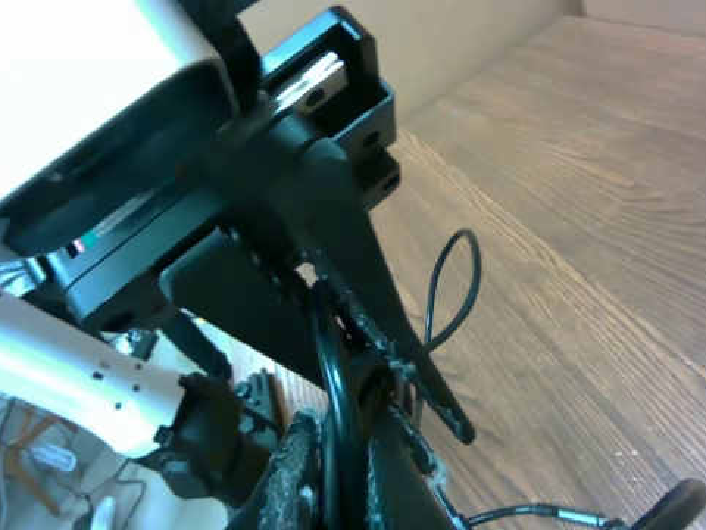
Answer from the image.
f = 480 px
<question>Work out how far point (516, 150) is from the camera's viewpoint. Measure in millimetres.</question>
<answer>It's 682 mm away.</answer>
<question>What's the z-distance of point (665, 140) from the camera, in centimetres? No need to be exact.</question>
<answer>Somewhere near 55 cm.</answer>
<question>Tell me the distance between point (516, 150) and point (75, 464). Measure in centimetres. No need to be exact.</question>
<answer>roughly 200 cm</answer>
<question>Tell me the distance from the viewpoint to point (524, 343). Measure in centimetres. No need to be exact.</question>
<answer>Estimated at 47 cm.</answer>
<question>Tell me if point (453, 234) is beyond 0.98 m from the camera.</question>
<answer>No</answer>
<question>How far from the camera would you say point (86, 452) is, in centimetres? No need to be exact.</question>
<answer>187 cm, roughly.</answer>
